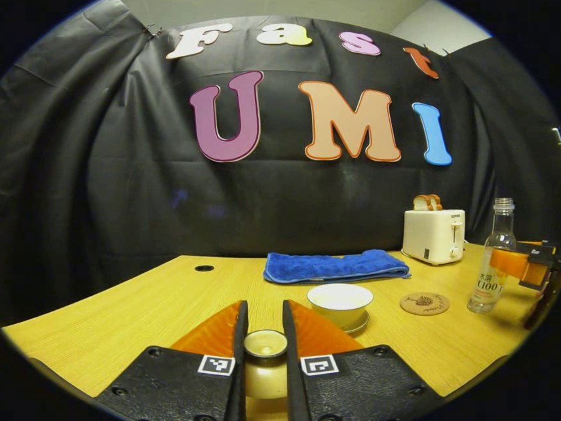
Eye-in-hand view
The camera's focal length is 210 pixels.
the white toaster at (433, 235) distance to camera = 42.8 centimetres
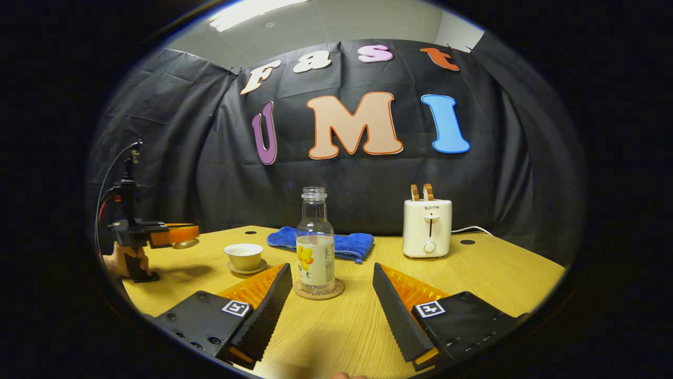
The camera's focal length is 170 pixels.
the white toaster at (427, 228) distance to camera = 36.5 centimetres
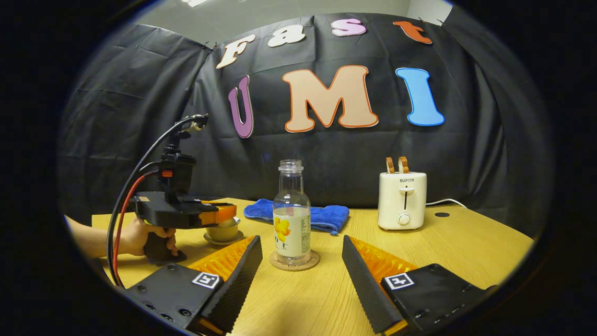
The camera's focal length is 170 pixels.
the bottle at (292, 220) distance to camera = 24.7 centimetres
